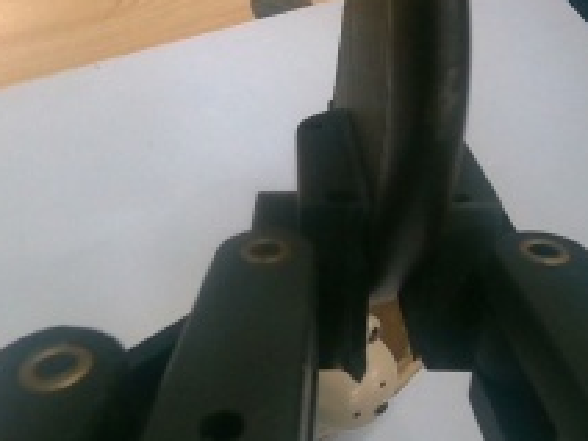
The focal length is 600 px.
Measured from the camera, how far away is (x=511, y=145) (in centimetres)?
38.4

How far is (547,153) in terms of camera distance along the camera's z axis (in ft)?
1.285

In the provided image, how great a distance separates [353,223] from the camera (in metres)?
0.088

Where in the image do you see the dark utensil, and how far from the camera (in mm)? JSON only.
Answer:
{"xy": [409, 95], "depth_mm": 72}

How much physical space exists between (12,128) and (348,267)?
0.770 feet

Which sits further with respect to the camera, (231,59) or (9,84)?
(231,59)

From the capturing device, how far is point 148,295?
0.847 feet

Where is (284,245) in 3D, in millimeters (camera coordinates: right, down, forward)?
(-1, 3, 82)

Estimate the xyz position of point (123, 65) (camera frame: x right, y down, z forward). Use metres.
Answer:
(-0.086, -0.079, 0.311)

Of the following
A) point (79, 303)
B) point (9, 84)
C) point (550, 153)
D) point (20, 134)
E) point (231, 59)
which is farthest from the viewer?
point (550, 153)

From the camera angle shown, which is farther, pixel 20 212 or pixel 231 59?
pixel 231 59

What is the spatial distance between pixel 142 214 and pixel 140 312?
4.6 cm

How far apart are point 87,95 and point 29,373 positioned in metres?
0.255

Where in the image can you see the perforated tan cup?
(361, 389)

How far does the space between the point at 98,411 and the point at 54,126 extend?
249mm

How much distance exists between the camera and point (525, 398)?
0.240 feet

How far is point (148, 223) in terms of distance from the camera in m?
0.274

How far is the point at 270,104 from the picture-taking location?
13.02 inches

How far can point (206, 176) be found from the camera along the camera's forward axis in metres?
0.296
